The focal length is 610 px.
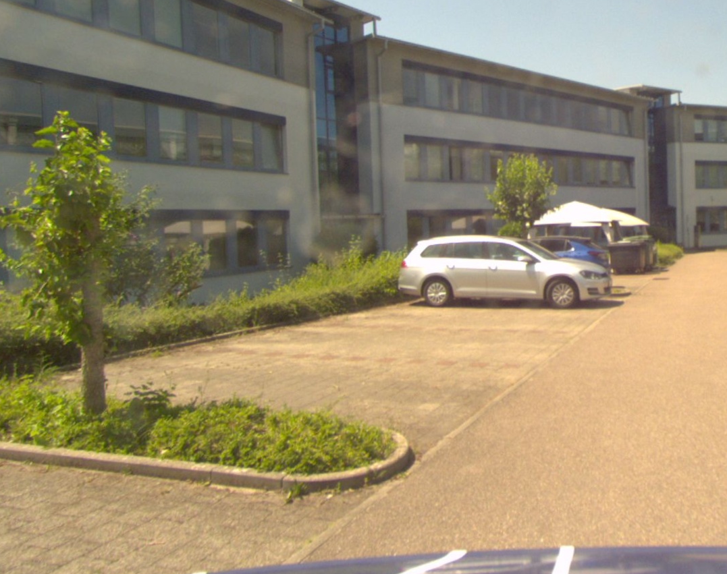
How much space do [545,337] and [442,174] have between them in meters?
19.3

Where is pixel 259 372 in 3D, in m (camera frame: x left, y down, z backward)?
(1.11, 1.03, -8.46)

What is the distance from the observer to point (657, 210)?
36.5m

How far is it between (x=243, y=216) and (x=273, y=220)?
1.38m

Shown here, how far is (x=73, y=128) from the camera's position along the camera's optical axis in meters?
17.6

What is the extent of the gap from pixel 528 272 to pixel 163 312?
6133 mm

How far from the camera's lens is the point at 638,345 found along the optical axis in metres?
8.13

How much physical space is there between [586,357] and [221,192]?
594 inches

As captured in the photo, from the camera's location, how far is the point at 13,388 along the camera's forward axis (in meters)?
8.31

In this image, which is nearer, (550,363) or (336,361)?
(550,363)

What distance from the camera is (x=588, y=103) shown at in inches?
1288

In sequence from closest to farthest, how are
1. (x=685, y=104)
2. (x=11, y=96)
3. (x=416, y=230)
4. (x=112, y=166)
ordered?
1. (x=11, y=96)
2. (x=112, y=166)
3. (x=416, y=230)
4. (x=685, y=104)

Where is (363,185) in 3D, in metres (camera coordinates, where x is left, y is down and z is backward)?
(-0.24, -4.22, -26.64)

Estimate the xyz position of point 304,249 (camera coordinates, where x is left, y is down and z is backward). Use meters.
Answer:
(1.78, -1.35, -23.66)

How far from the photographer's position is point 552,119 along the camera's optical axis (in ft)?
103

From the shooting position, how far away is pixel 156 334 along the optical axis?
968cm

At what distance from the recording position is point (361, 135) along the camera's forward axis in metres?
26.4

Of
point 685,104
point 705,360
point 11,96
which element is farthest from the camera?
point 685,104

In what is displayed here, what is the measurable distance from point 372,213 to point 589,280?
15570 mm

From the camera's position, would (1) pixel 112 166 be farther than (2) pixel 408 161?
No

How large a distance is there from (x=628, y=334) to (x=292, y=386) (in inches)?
197

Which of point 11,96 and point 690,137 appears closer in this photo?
point 11,96

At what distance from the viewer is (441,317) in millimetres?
12496
